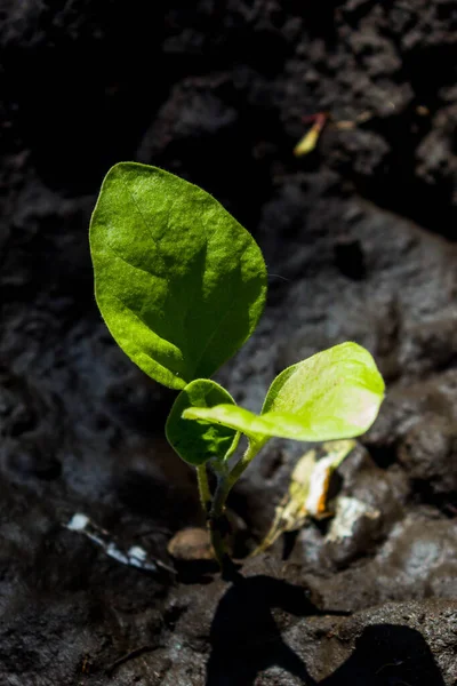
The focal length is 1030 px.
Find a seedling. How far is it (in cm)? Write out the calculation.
Position in the image: (203, 324)
Edges: (107, 176), (282, 437)
Size in the image = √((282 − 107)² + (437 − 176)²) = 314 px
Physical size ≈ 5.5 cm
Depth = focal length × physical size ÷ size in the image = 1030 × 5.5 ÷ 314 = 18.0 cm
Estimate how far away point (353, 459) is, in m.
0.23
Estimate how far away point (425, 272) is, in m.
0.26
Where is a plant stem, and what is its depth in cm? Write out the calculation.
Position in the image: (219, 507)
Edges: (222, 571), (249, 443)
Size in the image = √((249 − 222)² + (571 − 443)²) = 131 px
Physical size ≈ 2.5 cm
Depth = focal length × physical size ÷ size in the image = 1030 × 2.5 ÷ 131 = 19.7 cm
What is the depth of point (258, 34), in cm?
26.7
